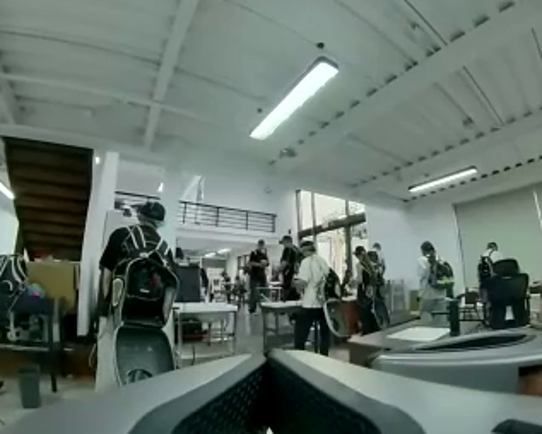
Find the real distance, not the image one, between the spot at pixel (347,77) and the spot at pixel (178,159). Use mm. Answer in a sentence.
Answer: The distance from the spot at pixel (347,77) to the spot at pixel (178,159) is 2249 mm.
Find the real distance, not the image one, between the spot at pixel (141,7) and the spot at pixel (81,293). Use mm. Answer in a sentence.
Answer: The distance from the spot at pixel (141,7) to the spot at pixel (81,293) is 2873 mm.
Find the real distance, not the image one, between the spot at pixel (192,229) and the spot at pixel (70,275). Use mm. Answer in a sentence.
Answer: The distance from the spot at pixel (192,229) to the spot at pixel (70,275) is 2626 mm.
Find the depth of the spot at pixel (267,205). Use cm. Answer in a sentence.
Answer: From the viewpoint of this photo, the spot at pixel (267,205) is 537.1 cm away.
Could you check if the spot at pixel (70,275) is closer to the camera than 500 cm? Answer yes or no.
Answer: yes
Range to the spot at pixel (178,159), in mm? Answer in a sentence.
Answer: The z-distance from the camera to the spot at pixel (178,159) is 3230 mm.
